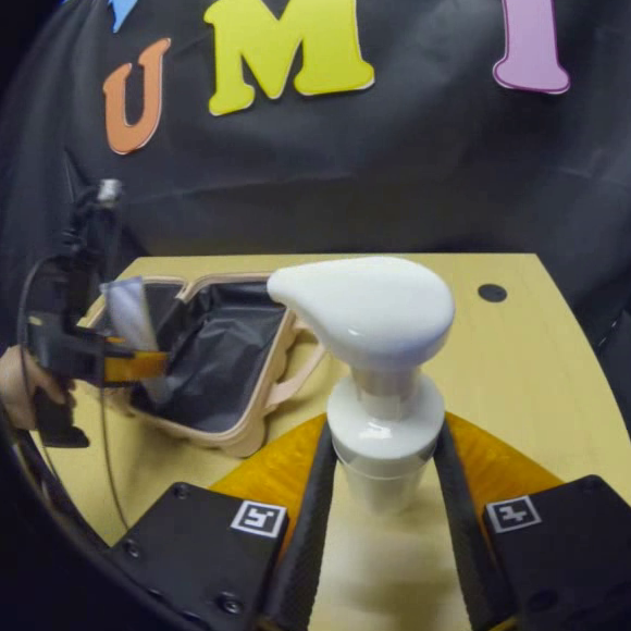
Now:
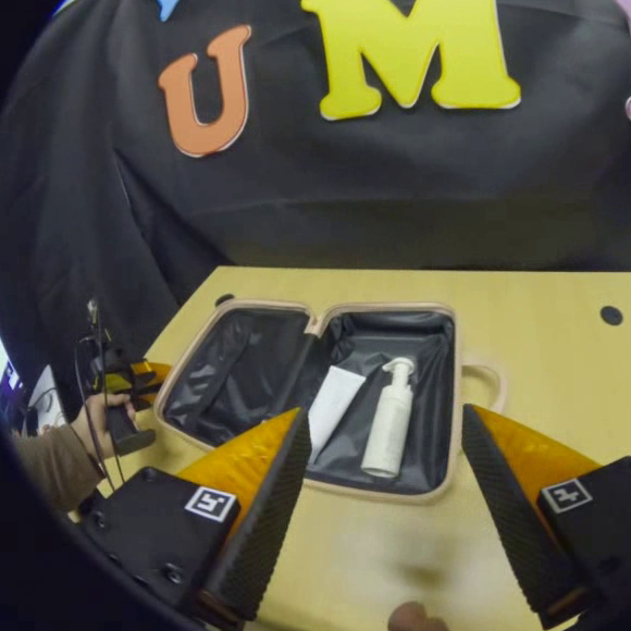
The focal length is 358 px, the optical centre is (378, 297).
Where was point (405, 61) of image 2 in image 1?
[274, 58]
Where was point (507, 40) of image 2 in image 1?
[365, 27]
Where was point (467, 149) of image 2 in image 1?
[319, 136]
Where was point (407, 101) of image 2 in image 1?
[274, 93]
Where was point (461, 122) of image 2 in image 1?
[321, 107]
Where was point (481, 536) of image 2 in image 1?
hidden
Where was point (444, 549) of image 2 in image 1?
hidden
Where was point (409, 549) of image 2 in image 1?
hidden
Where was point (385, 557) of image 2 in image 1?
hidden
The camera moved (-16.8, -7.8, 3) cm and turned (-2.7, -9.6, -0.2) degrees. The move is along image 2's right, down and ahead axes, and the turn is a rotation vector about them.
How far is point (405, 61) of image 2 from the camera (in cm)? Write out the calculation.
Match in image 1: (274, 58)
Lens distortion: too large to triangulate
Depth by eye ≈ 49.3 cm
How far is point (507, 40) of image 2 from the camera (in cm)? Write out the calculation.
Match in image 1: (365, 27)
Lens distortion: too large to triangulate
Depth by eye ≈ 42.3 cm
